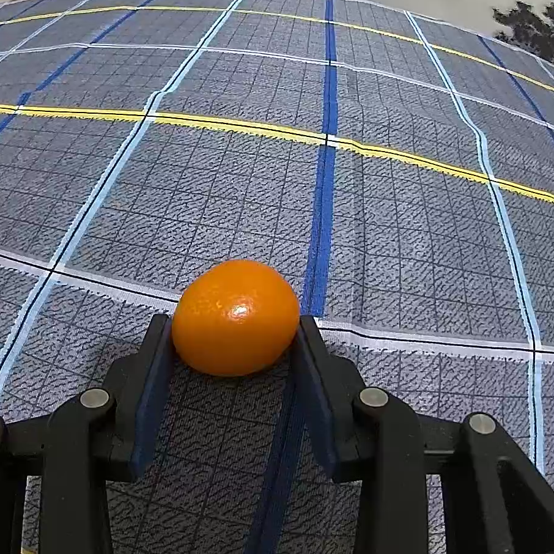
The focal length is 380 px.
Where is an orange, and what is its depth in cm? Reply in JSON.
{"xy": [234, 319], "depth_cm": 9.9}
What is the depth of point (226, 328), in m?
0.099
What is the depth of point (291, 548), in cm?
8.0
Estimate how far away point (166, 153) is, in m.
0.189
